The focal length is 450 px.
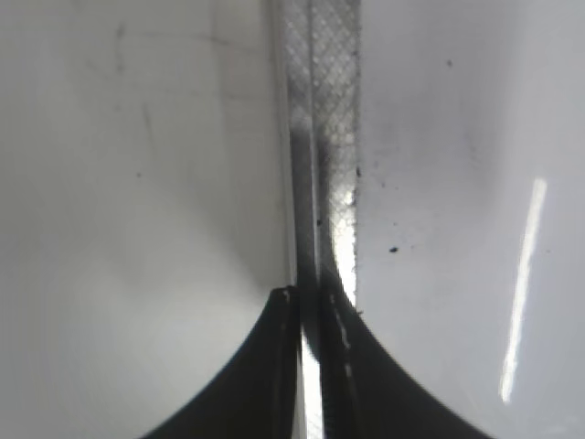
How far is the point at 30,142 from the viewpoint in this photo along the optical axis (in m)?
0.102

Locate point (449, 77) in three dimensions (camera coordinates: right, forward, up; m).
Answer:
(0.035, 0.103, 0.029)

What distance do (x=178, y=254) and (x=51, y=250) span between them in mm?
31

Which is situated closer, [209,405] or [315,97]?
[209,405]

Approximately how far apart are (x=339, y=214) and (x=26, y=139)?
75 mm

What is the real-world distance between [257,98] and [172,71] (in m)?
0.020

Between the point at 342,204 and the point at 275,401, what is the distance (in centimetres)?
5.4

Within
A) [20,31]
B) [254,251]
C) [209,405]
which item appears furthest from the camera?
[254,251]

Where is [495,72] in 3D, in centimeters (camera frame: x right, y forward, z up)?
(4.7, 10.4, 3.0)

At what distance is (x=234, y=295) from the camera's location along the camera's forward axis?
4.95 inches

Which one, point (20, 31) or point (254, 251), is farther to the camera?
point (254, 251)

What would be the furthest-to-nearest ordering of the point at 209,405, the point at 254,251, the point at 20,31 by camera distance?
the point at 254,251
the point at 20,31
the point at 209,405

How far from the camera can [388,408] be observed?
0.224 ft

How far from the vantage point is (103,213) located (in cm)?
11.1

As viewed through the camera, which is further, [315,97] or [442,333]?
[442,333]

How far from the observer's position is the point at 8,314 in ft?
0.389

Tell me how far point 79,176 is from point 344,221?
2.56 inches

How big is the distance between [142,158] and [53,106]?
2.1 cm

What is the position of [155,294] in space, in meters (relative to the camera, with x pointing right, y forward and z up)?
(-0.037, 0.122, -0.024)

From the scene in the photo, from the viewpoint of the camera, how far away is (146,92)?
0.333 ft

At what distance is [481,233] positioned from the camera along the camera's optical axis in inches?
4.73

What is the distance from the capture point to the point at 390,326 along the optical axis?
13.1 cm

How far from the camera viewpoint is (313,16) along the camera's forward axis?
94mm
